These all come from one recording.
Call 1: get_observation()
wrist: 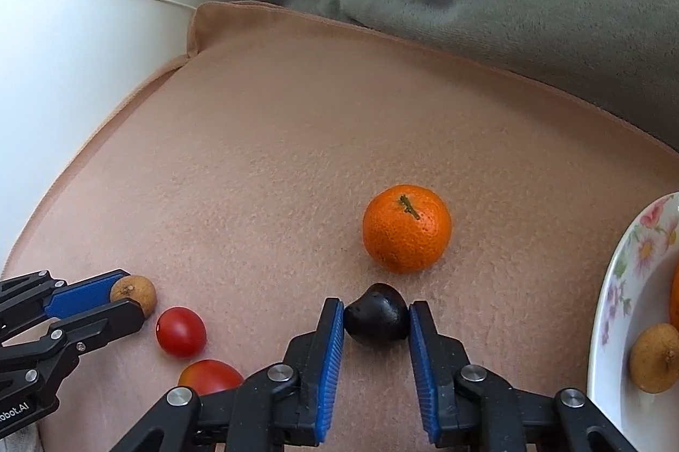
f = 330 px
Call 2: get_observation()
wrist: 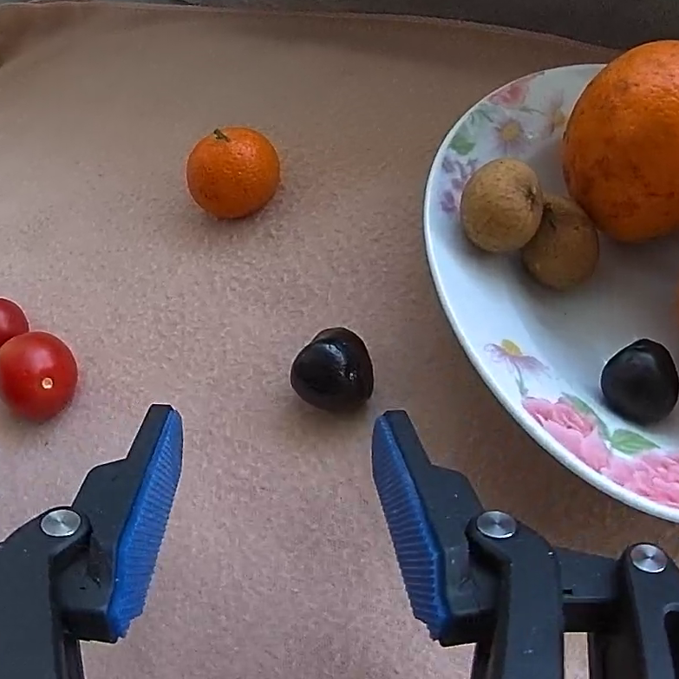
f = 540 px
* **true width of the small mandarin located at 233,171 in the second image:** 3.7 cm
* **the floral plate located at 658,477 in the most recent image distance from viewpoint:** 9.7 cm
